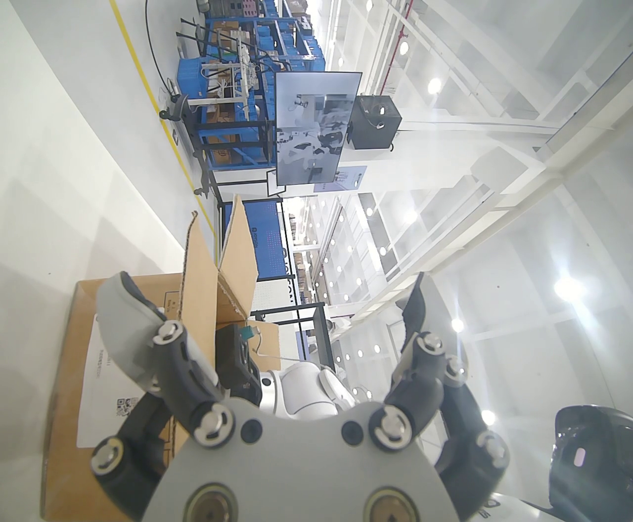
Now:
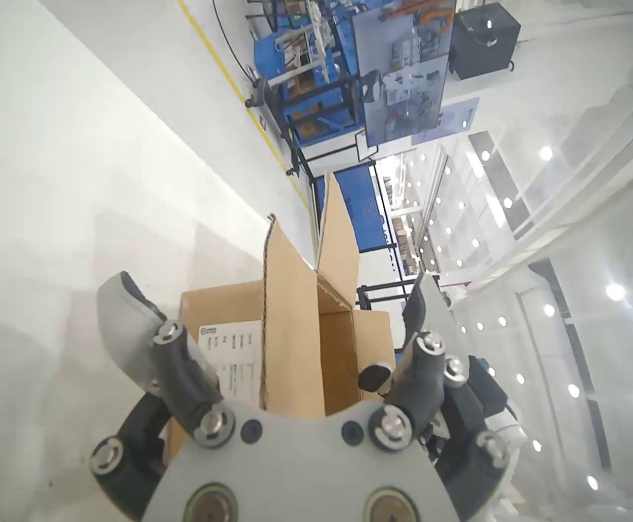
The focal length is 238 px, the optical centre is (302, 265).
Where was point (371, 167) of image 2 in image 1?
[278, 203]
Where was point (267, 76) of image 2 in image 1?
[188, 95]
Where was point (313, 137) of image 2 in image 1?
[227, 163]
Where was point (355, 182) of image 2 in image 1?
[262, 214]
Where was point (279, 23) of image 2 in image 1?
[208, 50]
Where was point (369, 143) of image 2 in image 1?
[278, 182]
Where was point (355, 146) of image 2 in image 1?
[265, 182]
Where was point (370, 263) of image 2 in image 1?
[269, 291]
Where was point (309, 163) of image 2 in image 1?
[220, 187]
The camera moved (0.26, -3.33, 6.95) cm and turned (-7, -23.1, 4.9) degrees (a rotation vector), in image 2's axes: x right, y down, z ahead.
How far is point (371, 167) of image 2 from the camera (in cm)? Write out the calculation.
Match in image 1: (278, 203)
Lens distortion: small
Without the rotation = (278, 203) rotated by (7, 23.1, -4.9) degrees = (370, 166)
Parallax in x = 370 - 371 = -1 px, too small to triangulate
Depth by eye ≈ 374.2 cm
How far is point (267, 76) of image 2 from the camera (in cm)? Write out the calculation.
Match in image 1: (188, 95)
Lens distortion: too large to triangulate
Depth by eye ≈ 256.6 cm
